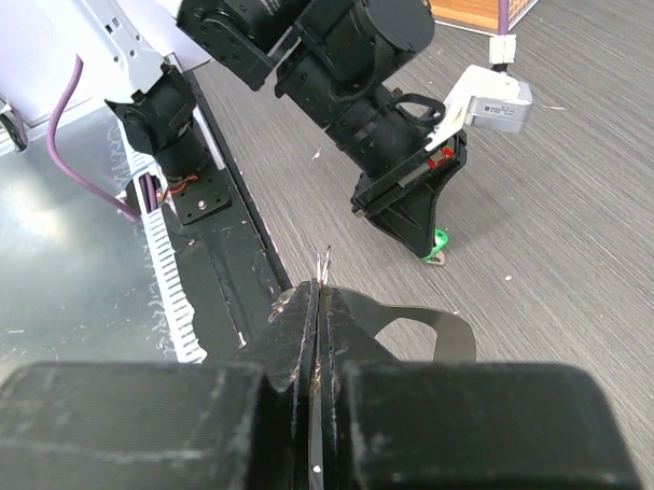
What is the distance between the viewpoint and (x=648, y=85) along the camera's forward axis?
0.49m

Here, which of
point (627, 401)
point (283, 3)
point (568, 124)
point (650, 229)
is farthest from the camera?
point (568, 124)

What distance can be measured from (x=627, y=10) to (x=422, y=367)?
73.8 centimetres

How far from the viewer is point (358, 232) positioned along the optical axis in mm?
468

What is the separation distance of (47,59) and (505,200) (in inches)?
28.72

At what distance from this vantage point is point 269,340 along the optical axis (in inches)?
3.63

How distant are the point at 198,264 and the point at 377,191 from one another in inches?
9.93

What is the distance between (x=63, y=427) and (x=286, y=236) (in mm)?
458

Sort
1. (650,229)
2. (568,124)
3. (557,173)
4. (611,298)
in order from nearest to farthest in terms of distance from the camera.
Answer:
(611,298) → (650,229) → (557,173) → (568,124)

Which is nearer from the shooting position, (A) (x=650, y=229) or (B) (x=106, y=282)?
(A) (x=650, y=229)

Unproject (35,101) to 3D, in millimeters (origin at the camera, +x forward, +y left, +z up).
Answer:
(720, 505, 248)

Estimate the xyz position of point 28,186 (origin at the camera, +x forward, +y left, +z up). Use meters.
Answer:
(0.645, 0.462, 0.090)

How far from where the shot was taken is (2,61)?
0.66m

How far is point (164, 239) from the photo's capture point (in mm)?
525

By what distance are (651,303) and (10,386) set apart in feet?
1.48

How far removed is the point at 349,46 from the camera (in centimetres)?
26.6

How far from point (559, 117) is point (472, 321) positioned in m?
0.28

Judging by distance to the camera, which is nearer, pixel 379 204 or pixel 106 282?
pixel 379 204

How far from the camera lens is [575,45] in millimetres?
549

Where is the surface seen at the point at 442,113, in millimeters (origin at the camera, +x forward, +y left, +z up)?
(315, -86, 99)

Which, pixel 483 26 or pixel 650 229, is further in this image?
pixel 483 26

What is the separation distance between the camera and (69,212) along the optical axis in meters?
0.59

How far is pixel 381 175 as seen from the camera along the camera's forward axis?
33.6 centimetres
